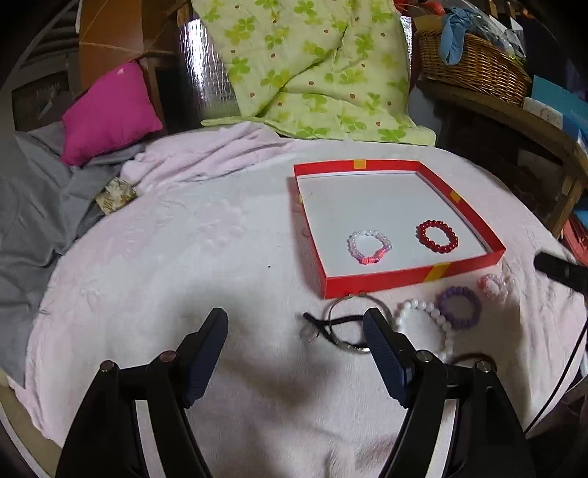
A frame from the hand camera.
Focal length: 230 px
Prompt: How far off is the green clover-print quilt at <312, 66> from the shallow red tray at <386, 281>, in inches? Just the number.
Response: 35.2

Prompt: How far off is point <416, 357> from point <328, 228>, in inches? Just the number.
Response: 8.9

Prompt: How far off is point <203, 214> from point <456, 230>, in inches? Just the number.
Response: 15.7

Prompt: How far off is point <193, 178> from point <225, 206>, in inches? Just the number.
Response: 8.9

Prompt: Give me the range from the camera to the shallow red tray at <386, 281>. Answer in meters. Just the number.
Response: 0.204

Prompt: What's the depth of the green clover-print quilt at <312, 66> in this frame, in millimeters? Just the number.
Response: 668

